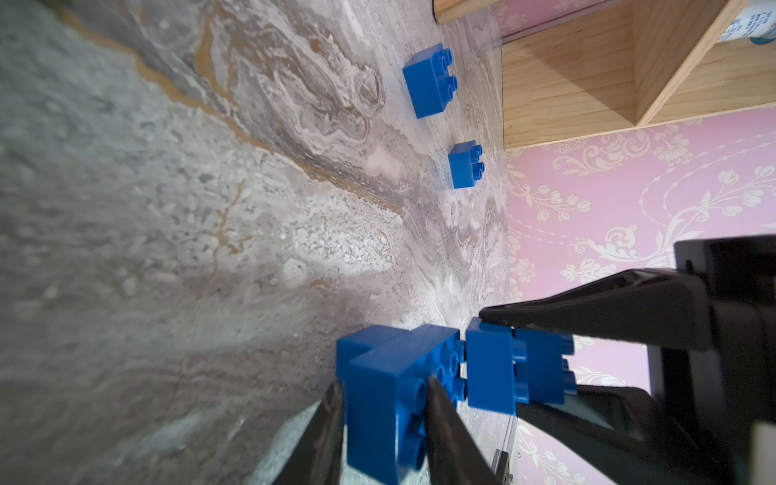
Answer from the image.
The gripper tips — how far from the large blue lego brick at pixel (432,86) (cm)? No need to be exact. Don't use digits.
Sixteen centimetres

